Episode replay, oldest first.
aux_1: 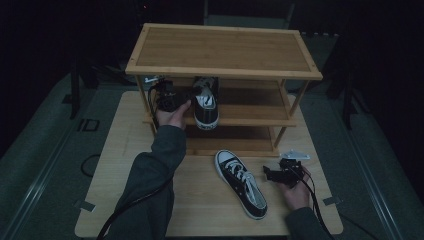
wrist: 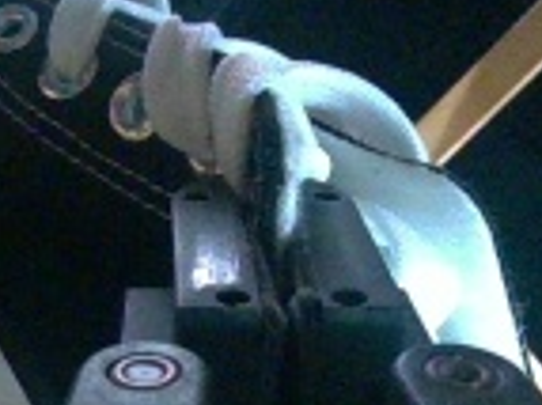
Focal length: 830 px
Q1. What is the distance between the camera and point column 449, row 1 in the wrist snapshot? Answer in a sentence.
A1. Seen from the camera, point column 449, row 1 in the wrist snapshot lies at a depth of 127.3 cm.

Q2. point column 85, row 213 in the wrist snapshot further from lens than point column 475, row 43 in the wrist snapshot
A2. no

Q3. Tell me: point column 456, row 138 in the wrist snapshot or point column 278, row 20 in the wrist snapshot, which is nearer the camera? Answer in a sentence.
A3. Between point column 278, row 20 in the wrist snapshot and point column 456, row 138 in the wrist snapshot, the nearer to the camera turns out to be point column 456, row 138 in the wrist snapshot.

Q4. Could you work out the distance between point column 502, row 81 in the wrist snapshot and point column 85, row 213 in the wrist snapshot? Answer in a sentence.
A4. Point column 85, row 213 in the wrist snapshot lies at a distance from point column 502, row 81 in the wrist snapshot of about 29.3 cm.

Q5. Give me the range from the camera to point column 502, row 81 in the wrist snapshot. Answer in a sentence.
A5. The distance from the camera to point column 502, row 81 in the wrist snapshot comes out to 38.1 cm.

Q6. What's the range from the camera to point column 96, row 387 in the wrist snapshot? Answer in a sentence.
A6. Measured from the camera, point column 96, row 387 in the wrist snapshot is 7.0 cm away.

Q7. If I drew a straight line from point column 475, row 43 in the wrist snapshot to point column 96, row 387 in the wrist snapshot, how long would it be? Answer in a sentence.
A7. In the real scene, point column 475, row 43 in the wrist snapshot and point column 96, row 387 in the wrist snapshot are separated by 124.4 cm, point to point.

